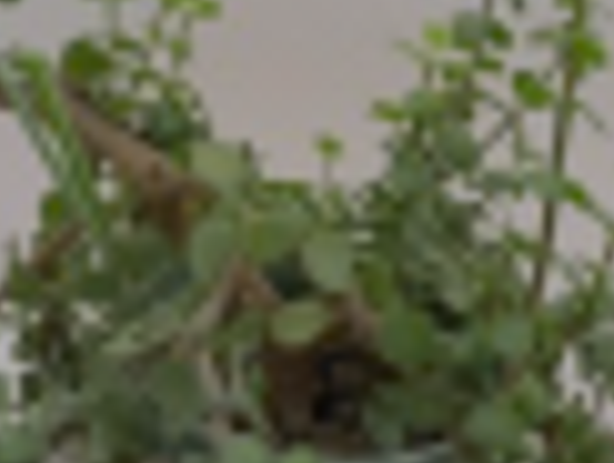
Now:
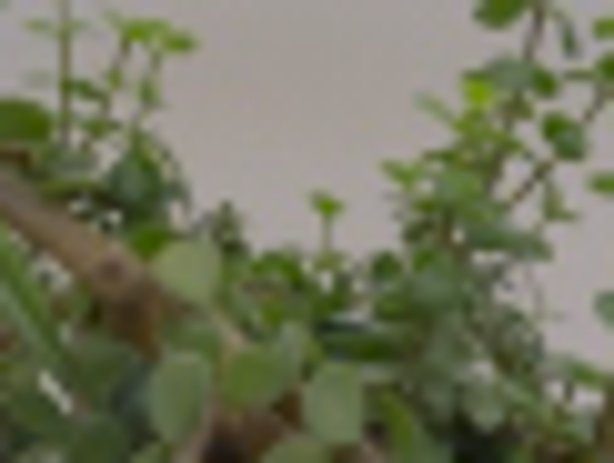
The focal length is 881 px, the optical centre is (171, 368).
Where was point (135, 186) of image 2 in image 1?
[170, 124]
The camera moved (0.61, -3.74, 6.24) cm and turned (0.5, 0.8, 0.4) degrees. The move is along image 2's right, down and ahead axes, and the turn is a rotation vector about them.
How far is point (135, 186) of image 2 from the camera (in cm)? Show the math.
Same point in image 1: (170, 124)
Lens distortion: too large to triangulate
Estimated depth: about 31.6 cm
